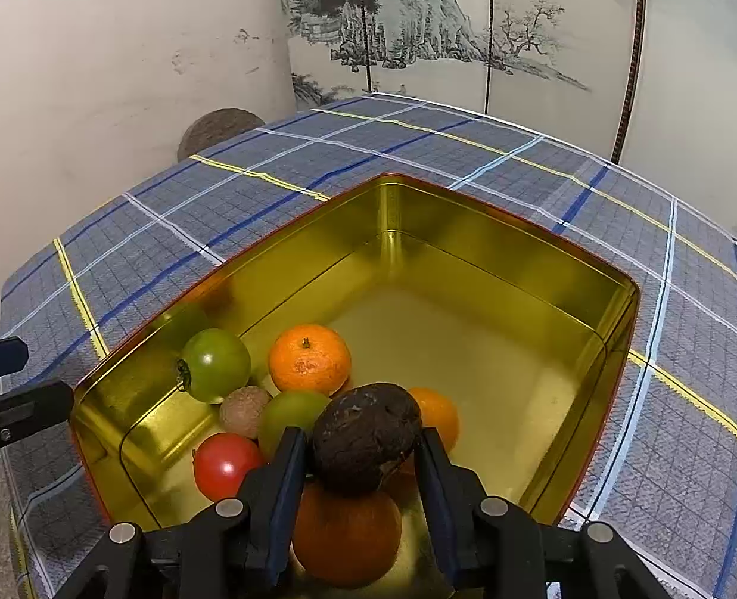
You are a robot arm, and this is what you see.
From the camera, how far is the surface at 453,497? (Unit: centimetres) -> 7.6 cm
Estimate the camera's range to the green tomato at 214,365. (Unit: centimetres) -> 15.1 cm
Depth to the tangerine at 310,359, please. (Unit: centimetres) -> 15.5 cm
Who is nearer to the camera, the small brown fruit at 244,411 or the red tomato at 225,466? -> the red tomato
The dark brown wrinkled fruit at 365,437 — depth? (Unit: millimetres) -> 97 mm
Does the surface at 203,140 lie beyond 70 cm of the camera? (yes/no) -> yes
